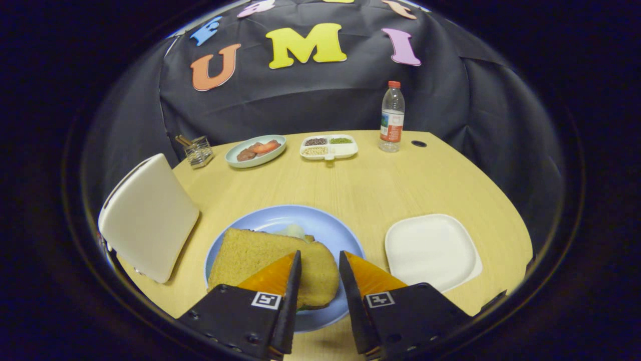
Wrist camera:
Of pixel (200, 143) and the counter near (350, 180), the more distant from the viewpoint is pixel (200, 143).
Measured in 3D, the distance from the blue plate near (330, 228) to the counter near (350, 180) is 15.4cm.
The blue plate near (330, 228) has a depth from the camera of 21.0cm.
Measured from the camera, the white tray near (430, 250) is 17.3cm away.
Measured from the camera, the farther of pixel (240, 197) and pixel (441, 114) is pixel (441, 114).
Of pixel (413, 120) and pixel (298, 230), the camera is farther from pixel (413, 120).
